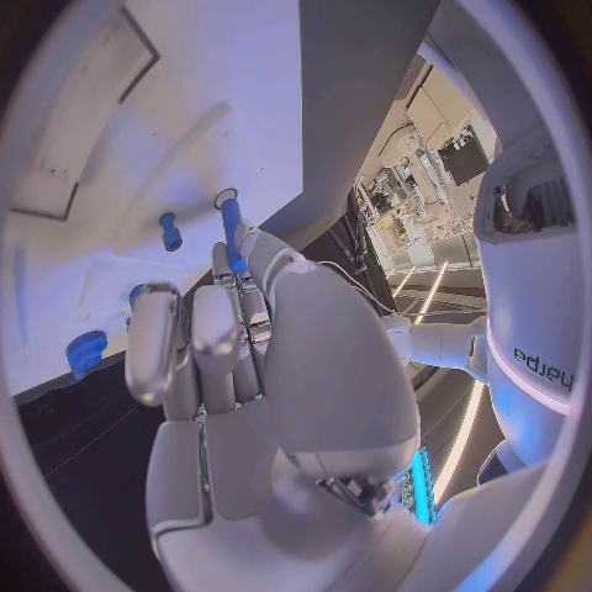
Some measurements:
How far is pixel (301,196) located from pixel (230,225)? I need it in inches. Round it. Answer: 6 in.
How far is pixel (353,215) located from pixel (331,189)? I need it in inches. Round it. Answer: 15 in.
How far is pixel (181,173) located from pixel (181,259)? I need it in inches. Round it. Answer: 4 in.
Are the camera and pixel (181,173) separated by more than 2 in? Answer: Yes.
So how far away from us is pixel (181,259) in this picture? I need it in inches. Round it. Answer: 6 in.
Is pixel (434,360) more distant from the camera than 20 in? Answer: No.
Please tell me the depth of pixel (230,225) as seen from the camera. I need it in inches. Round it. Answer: 5 in.
